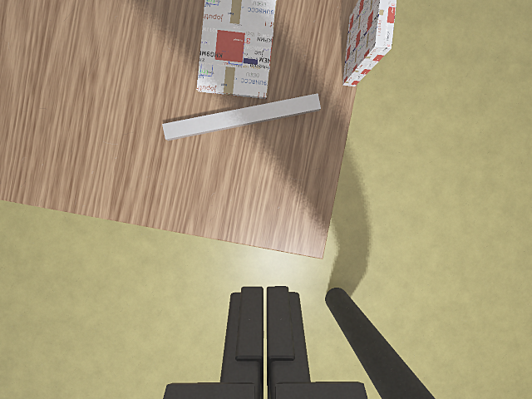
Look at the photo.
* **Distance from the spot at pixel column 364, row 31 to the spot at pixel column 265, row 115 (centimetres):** 19.7cm
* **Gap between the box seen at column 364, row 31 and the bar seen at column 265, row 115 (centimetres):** 5.1cm
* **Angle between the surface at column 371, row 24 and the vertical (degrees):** 0 deg
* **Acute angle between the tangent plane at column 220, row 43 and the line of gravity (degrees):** 90 deg
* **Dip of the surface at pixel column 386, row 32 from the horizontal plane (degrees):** 0 deg
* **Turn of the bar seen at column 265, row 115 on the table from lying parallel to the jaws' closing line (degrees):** 11 deg
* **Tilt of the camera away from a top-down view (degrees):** 3 deg
